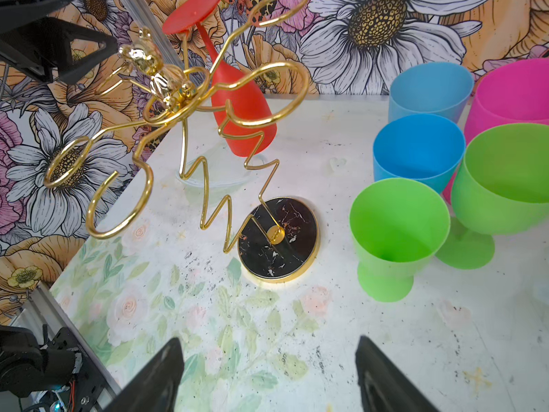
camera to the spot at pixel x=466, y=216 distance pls 24.4 centimetres.
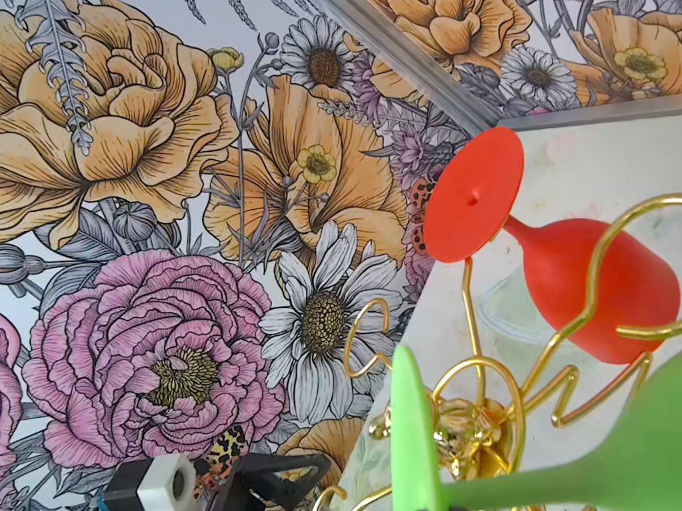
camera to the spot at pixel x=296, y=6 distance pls 72.8 centimetres.
